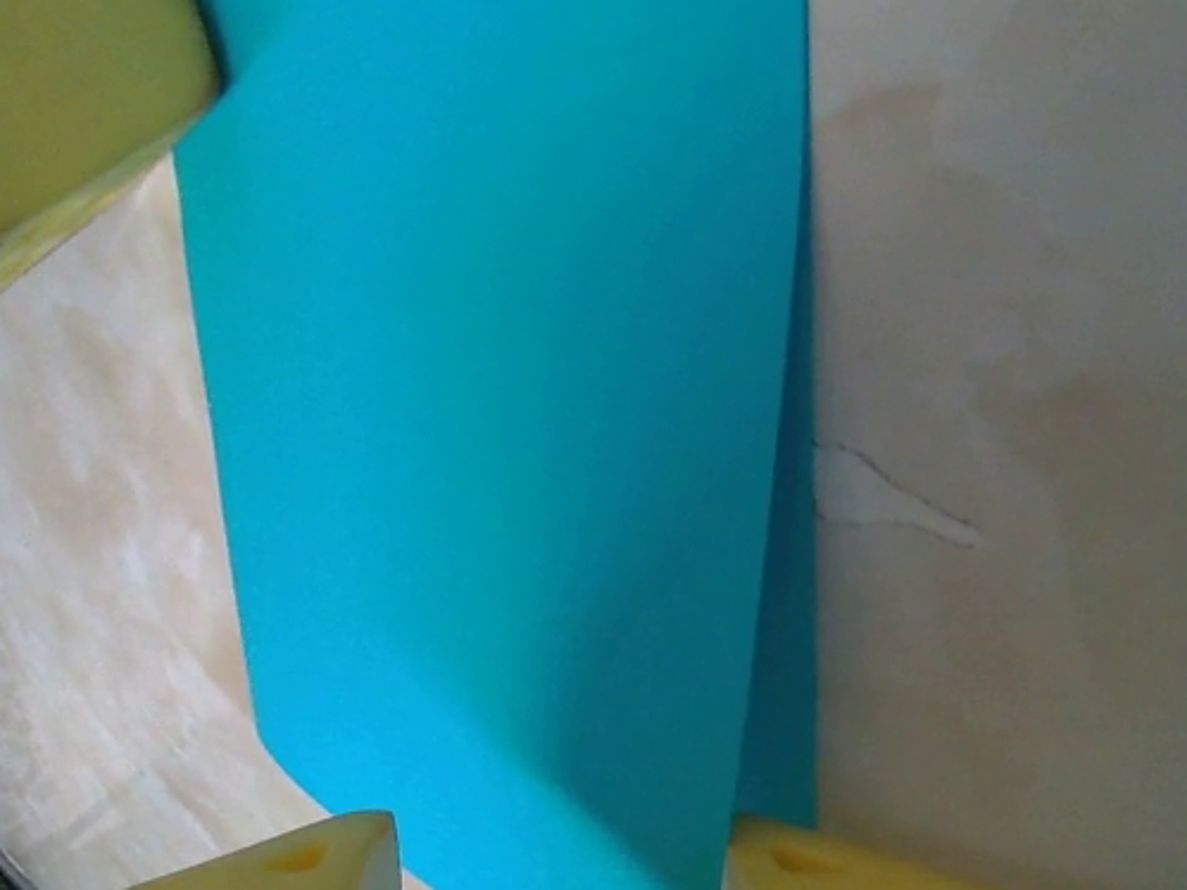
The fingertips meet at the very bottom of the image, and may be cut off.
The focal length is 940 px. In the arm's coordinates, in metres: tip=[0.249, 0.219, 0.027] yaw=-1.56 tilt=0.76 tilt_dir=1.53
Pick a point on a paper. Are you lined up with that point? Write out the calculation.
Paper: pixel (498, 403)
Where the gripper would land if it went straight down: (650, 779)
Error right in the picture ≈ -0.024 m
Error up in the picture ≈ 0.038 m
Picture right, in the arm's axes = (cos(yaw), sin(yaw)) = (cos(-1.56), sin(-1.56)) = (0.011, -1.000)
Picture up, in the arm's axes = (-sin(yaw), cos(yaw)) = (1.000, 0.011)
Move = error right · picture right + error up · picture up = -0.024 · (0.011, -1.000) + 0.038 · (1.000, 0.011) = (0.038, 0.024) m
Goal = tip + move = (0.249, 0.219) + (0.038, 0.024) = (0.287, 0.243) m
Distance to move = √(0.038² + 0.024²) = 0.045 m
Lined up (within 0.02 m)? 0.045 ≥ 0.02, so no
